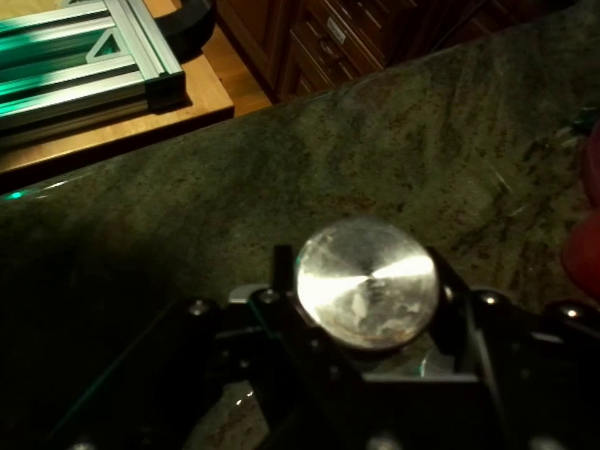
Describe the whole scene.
A dark gripper holds an object with a shiny, round silver top over a mottled green stone-like countertop. A metal frame lit with green light rests on a wooden surface at the upper left, with brown wooden cabinetry behind. Part of something red shows at the right edge.
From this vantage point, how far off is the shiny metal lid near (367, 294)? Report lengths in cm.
14.0cm
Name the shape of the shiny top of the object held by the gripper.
Round, like a disc
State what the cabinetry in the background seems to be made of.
It seems to be made of brown wood.
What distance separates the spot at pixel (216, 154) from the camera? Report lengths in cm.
36.5cm
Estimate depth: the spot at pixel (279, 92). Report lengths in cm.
141.7cm
